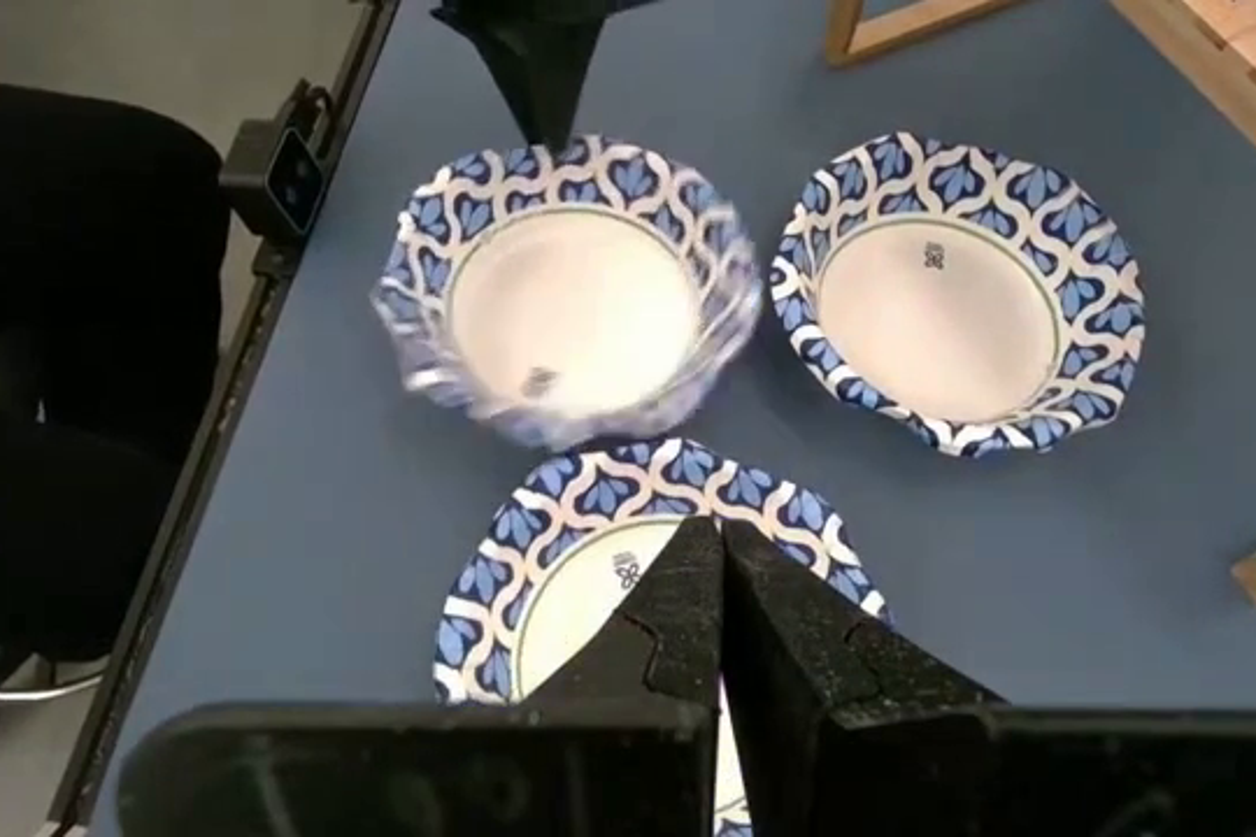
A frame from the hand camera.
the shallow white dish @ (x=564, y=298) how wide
Approx. 17.2 centimetres.
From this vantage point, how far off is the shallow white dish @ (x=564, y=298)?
Approx. 37.9 centimetres.
